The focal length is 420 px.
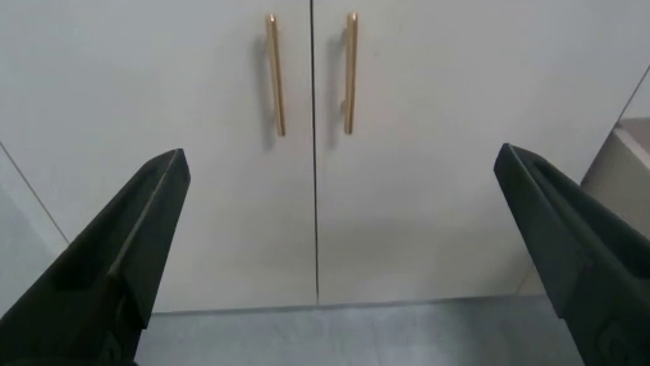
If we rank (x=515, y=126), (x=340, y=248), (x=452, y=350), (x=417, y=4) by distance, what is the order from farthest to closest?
(x=452, y=350) → (x=340, y=248) → (x=515, y=126) → (x=417, y=4)

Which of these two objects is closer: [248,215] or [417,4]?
[417,4]

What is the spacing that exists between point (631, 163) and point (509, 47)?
0.26 metres

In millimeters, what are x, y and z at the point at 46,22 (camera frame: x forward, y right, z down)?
(377, -262, -151)

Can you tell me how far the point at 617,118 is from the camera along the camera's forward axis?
0.54 metres

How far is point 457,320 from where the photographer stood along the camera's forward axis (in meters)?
0.94

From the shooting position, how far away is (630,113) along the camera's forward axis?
538 millimetres

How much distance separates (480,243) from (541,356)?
35.3cm

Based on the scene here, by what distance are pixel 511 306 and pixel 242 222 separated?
681 millimetres

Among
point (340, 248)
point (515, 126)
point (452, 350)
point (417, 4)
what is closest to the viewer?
point (417, 4)

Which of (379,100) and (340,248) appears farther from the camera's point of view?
(340,248)

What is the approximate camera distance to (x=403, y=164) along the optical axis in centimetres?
56.4

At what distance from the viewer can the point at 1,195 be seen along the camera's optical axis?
52.2cm

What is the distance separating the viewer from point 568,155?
1.915ft

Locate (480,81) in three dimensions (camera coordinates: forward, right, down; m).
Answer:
(0.479, 0.179, -0.118)

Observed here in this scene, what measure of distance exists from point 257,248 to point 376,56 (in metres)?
0.37

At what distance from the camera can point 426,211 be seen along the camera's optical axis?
0.65m

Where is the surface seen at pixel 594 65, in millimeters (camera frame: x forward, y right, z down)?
(480, 311, -135)

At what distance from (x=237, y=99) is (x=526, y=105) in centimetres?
34.9

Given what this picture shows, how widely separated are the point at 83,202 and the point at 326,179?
33.4 cm

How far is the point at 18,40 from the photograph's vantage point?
38.7 cm

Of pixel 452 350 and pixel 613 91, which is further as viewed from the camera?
pixel 452 350

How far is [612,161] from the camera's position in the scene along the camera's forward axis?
0.58m
